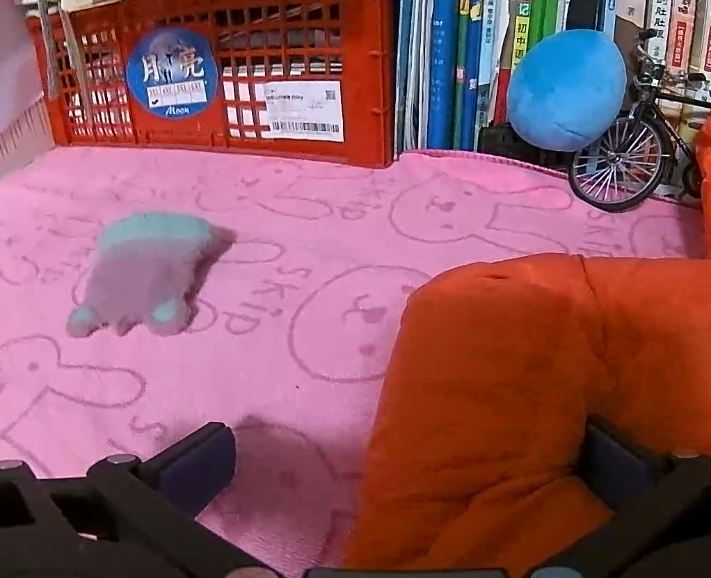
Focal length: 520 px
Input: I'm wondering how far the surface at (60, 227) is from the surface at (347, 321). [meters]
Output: The distance of the surface at (347, 321) from the surface at (60, 227) is about 0.217 m.
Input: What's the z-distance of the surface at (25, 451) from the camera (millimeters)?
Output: Looking through the camera, the surface at (25, 451) is about 155 mm away.
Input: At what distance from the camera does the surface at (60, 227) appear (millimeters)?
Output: The camera is separated from the surface at (60, 227) by 297 mm.
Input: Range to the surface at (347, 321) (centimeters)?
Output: The depth of the surface at (347, 321) is 20.4 cm.
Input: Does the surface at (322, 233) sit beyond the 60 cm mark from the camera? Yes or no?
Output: no
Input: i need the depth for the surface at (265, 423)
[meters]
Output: The surface at (265, 423) sits 0.164 m from the camera.
